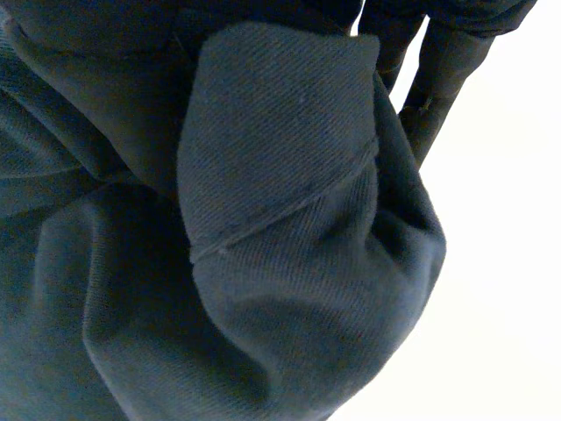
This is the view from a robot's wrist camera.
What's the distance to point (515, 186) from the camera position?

19.5 inches

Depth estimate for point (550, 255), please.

18.2 inches

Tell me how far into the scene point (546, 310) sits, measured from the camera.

17.7 inches

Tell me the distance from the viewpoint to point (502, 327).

17.9 inches

